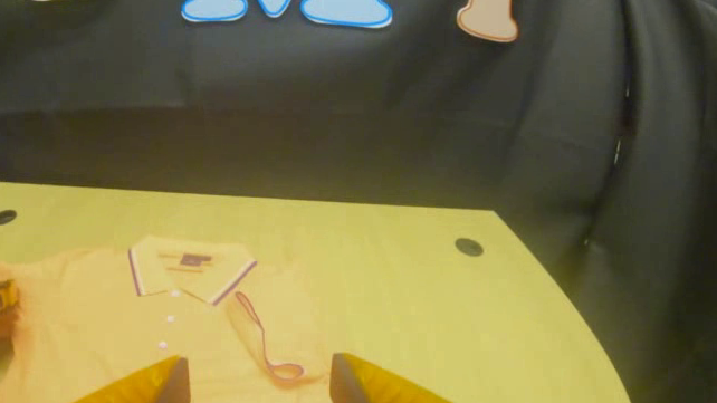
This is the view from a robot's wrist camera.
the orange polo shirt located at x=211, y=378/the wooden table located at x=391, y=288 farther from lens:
wooden table
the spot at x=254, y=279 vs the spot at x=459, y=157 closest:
spot at x=254, y=279
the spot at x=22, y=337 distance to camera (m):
0.224
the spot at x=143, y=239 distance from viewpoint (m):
0.439
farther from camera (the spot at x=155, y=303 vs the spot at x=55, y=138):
spot at x=55, y=138
